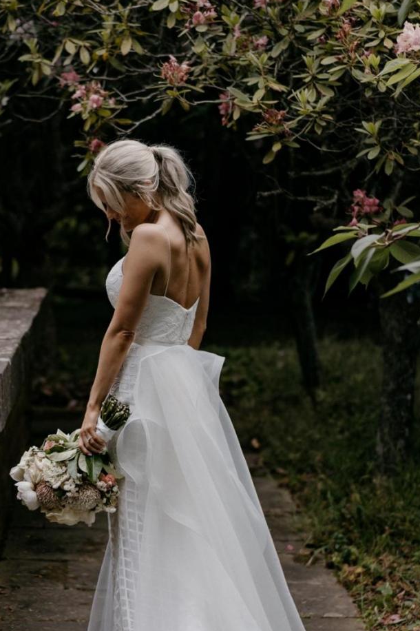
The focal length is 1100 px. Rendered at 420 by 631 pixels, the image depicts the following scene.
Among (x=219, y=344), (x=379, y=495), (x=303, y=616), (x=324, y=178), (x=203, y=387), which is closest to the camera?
(x=203, y=387)

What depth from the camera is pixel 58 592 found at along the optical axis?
550 centimetres

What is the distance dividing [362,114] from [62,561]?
2.94 metres

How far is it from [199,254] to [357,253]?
1569 millimetres

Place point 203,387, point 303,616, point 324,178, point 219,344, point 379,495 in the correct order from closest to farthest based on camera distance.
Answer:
point 203,387, point 303,616, point 379,495, point 324,178, point 219,344

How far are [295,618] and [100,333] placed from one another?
426 inches

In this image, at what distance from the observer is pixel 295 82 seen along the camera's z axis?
253 inches

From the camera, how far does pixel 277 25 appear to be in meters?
5.70

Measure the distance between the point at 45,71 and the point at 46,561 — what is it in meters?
2.64

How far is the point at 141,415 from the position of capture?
13.6 ft

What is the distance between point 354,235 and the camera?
10.8 ft

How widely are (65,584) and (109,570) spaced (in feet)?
4.63

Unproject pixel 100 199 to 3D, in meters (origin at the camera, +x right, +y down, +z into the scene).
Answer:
(-0.42, -0.44, 4.25)

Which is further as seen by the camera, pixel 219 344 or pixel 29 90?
pixel 219 344

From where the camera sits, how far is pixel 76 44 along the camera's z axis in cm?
584

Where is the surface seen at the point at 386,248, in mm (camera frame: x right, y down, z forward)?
(490, -185, 3082)

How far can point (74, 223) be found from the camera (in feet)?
53.1

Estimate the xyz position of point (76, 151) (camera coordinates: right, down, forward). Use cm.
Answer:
(-127, -156, 1058)

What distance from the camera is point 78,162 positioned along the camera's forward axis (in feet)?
35.6

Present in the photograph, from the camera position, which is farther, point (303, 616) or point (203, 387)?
point (303, 616)

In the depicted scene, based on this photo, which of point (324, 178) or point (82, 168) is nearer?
point (82, 168)

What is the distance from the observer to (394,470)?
24.3 feet

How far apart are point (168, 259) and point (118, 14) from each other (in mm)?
2510
